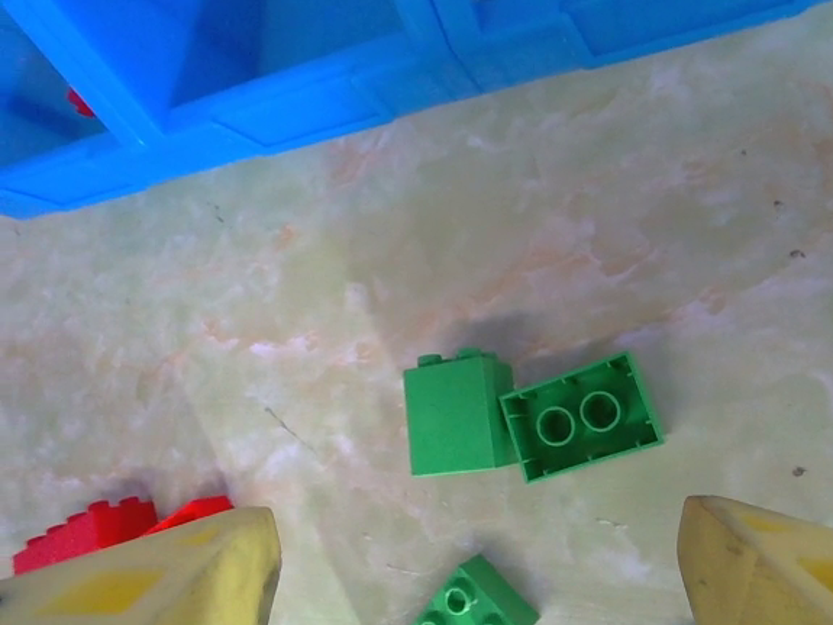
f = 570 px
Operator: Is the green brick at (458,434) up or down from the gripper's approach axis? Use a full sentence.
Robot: In the tool frame, pointing straight at the green brick at (458,434) requires the gripper to move down.
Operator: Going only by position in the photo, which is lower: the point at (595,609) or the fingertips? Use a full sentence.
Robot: In the photo, the point at (595,609) appears lower than the fingertips.
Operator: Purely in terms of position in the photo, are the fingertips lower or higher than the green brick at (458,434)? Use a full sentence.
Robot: The fingertips are lower in the photo.
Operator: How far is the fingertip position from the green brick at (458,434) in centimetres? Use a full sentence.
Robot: Measured from the fingertips, the green brick at (458,434) is 10.2 cm away.
